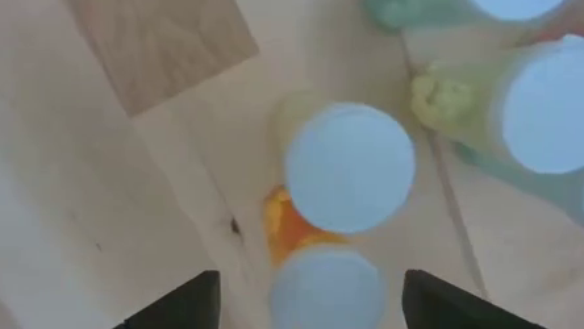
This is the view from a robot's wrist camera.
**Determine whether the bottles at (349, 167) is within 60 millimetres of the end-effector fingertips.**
Yes.

